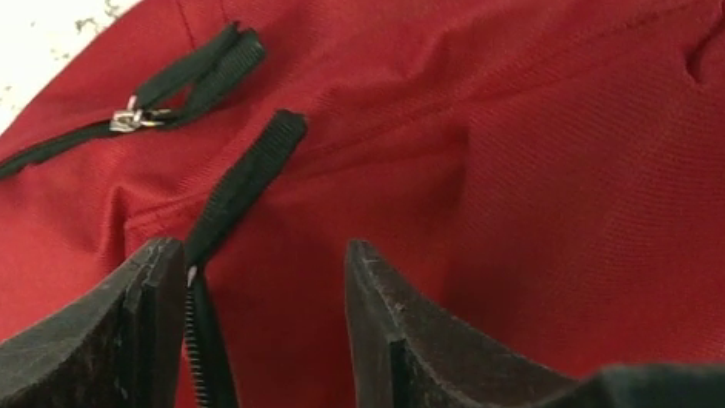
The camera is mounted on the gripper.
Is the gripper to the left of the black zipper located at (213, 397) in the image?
Nope.
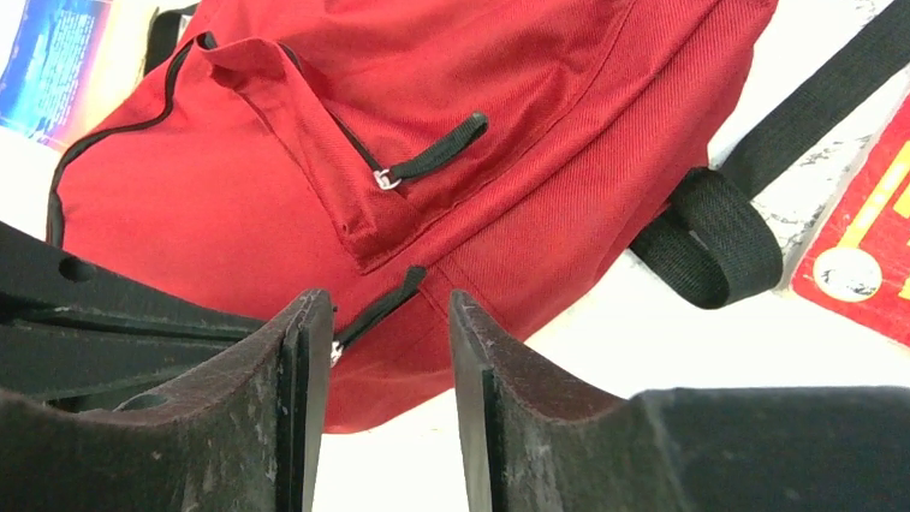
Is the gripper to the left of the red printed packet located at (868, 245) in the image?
Yep.
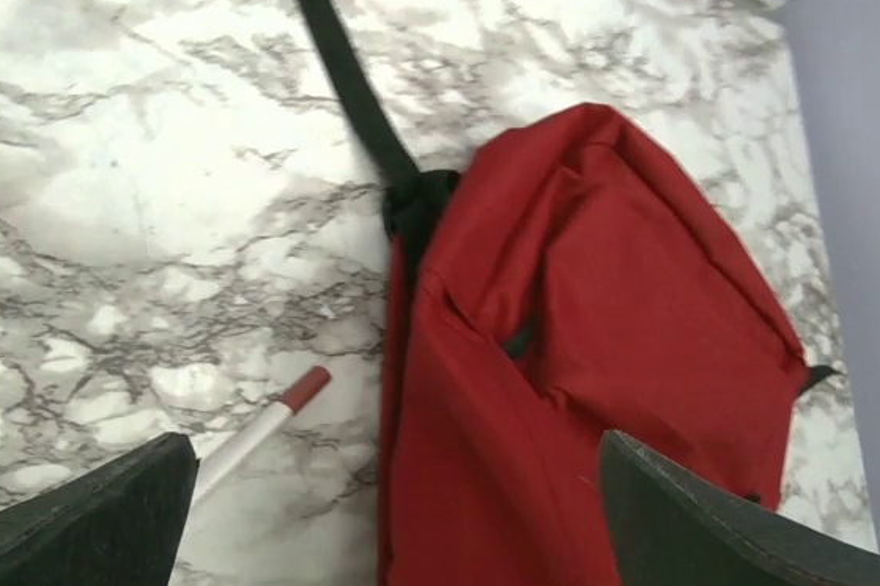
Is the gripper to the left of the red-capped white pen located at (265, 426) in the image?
Nope.
